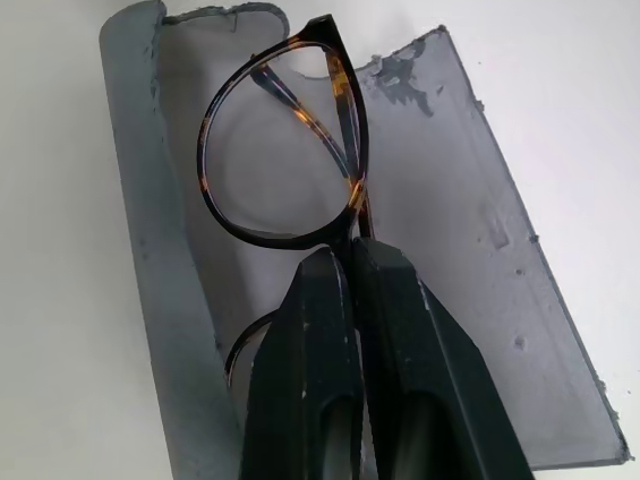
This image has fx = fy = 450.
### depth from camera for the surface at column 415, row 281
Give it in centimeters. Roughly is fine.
around 8 cm

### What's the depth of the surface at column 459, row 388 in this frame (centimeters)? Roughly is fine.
around 6 cm

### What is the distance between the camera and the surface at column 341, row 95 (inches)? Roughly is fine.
around 4 in

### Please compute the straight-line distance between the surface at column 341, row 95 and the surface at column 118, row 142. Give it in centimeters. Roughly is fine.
around 5 cm

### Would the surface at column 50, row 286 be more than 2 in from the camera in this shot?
yes

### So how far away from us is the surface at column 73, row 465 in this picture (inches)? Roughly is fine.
around 4 in

